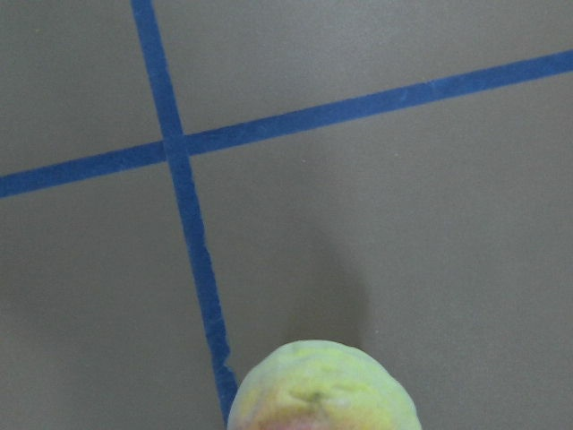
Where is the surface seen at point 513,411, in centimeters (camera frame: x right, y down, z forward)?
(10.8, 9.4, 19.6)

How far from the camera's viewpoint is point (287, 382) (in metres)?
0.138

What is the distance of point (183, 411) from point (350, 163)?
141 millimetres

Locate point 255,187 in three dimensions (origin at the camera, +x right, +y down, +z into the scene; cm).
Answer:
(-1.5, -1.2, 19.3)

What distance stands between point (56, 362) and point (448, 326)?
0.609 feet

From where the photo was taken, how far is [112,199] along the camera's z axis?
0.193 metres

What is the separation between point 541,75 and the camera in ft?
0.634

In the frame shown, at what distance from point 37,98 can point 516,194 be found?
0.229 m

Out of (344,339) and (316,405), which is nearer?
(316,405)

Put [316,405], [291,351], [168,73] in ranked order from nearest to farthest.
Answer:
[316,405], [291,351], [168,73]

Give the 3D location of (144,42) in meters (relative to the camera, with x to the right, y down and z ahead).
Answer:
(-0.066, -0.080, 0.192)

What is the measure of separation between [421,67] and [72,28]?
0.164 m

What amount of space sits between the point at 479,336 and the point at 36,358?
0.687 ft

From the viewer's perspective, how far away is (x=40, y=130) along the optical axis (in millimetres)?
193

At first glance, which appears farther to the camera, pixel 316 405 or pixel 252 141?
pixel 252 141

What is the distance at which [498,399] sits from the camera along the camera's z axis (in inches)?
7.70

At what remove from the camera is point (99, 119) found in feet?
0.632

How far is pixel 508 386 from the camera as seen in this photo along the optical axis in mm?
196

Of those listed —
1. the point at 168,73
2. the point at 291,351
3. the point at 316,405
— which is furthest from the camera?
the point at 168,73

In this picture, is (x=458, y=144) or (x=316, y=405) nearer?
(x=316, y=405)

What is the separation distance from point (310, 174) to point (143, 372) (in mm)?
122

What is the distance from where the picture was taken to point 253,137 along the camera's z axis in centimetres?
19.3

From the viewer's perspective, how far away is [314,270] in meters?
0.194
